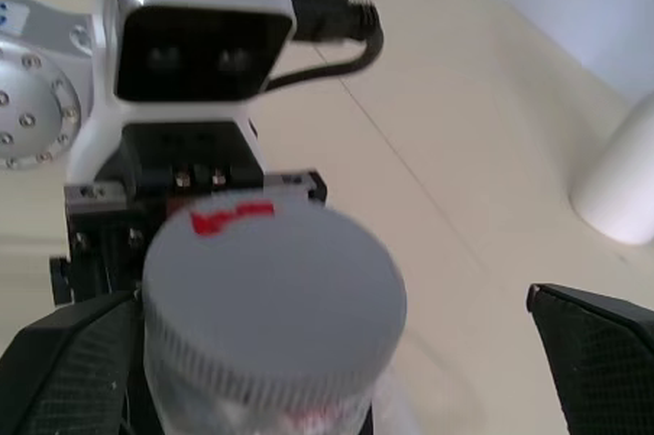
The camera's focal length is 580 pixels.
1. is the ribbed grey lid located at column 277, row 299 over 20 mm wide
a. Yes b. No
a. Yes
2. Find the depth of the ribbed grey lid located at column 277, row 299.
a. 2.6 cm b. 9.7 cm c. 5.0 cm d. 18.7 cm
b. 9.7 cm
